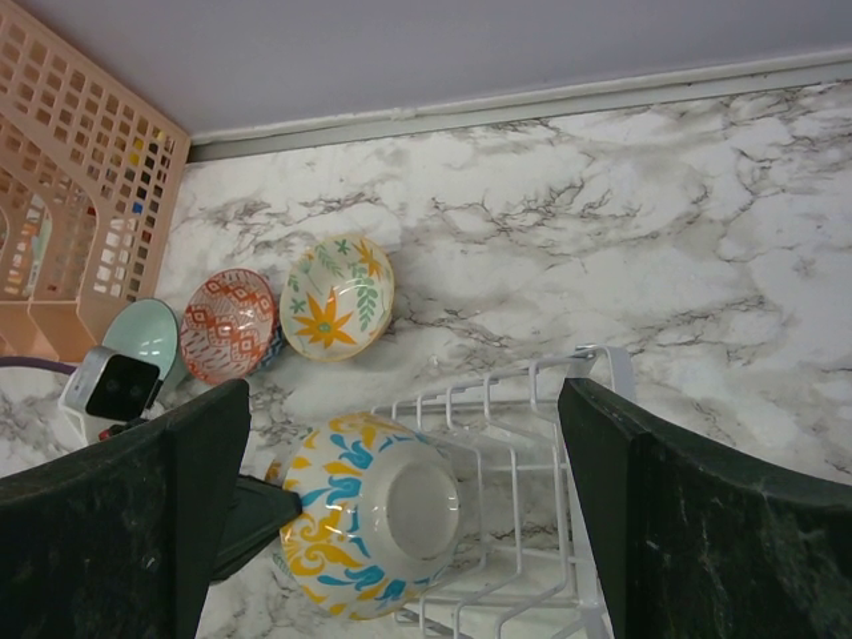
Input: How much more must the gripper move forward for its fingers to be level with the floral bowl located at x=370, y=539? Reply in plain English.
Output: 0.006 meters along the approach axis.
